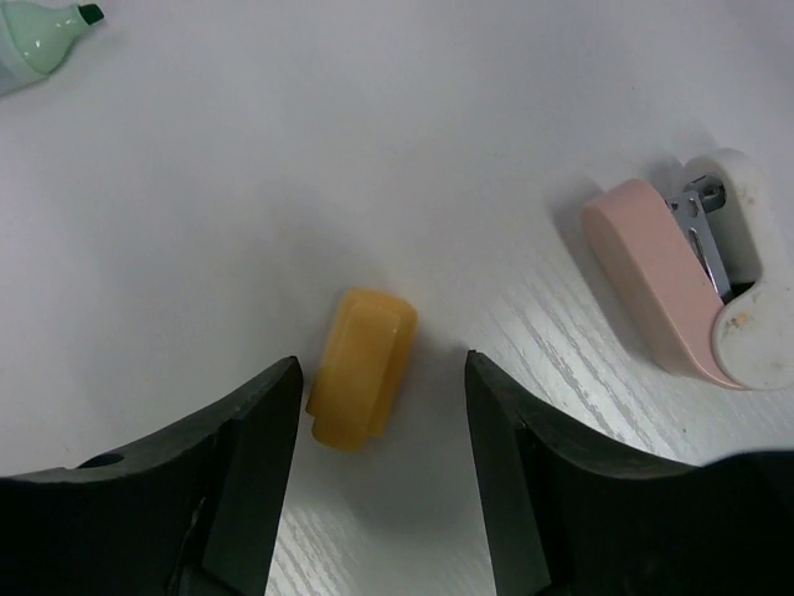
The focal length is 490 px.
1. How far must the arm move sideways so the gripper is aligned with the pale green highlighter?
10.4 cm left
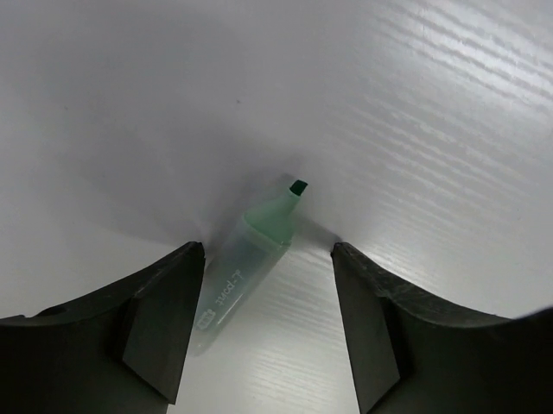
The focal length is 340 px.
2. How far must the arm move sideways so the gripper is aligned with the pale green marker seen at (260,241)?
0.2 cm left
